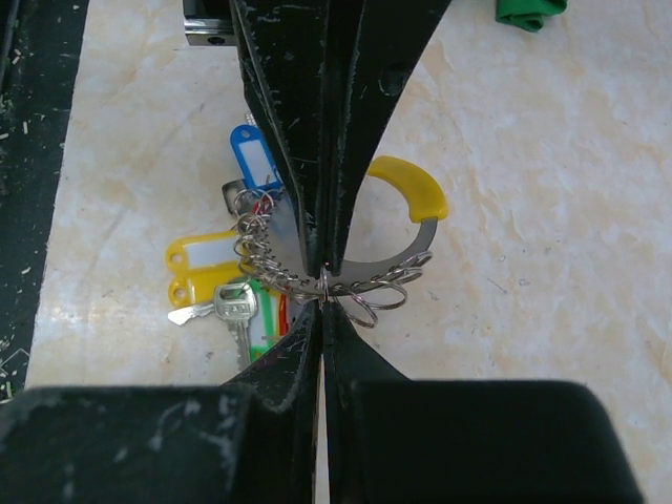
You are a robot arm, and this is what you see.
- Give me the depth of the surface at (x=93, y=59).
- roughly 24.0 centimetres
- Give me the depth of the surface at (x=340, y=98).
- roughly 11.1 centimetres
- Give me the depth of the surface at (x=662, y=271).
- roughly 36.6 centimetres
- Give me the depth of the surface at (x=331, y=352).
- roughly 9.7 centimetres
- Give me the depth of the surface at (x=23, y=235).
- roughly 22.3 centimetres
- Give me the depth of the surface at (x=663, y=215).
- roughly 38.2 centimetres
